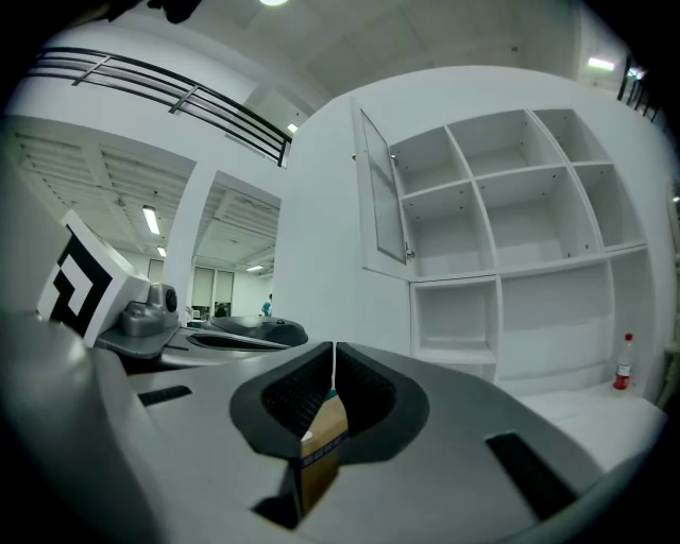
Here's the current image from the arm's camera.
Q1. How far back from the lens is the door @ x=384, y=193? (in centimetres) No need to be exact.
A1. ~43 centimetres

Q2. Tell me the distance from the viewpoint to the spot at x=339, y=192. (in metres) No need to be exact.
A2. ~1.15 metres

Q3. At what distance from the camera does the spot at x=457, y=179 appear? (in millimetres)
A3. ~619 millimetres

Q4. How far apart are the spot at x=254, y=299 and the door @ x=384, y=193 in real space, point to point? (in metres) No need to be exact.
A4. ~7.36 metres

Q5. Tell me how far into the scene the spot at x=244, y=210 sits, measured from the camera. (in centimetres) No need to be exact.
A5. ~231 centimetres

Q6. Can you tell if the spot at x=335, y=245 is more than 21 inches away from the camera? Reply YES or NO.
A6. YES

